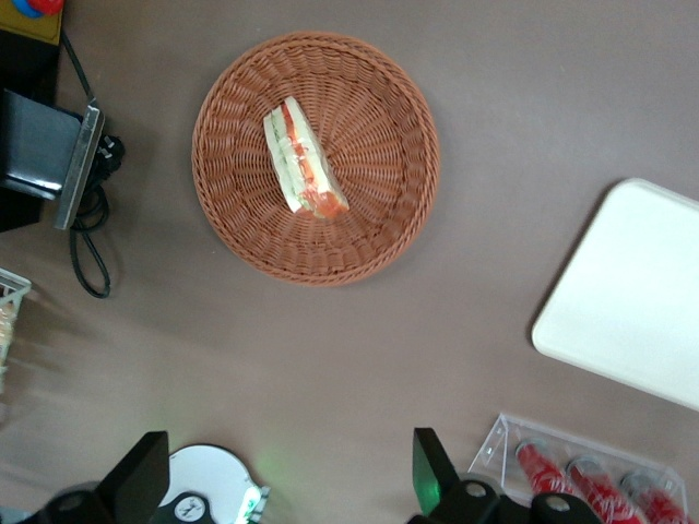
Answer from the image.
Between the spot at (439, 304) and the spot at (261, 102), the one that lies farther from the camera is the spot at (439, 304).
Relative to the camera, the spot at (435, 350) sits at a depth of 0.63 m.
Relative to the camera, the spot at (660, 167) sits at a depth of 0.54 m.
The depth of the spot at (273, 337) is 0.63 m.
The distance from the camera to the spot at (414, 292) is 0.61 m.
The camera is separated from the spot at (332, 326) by 0.63 m.
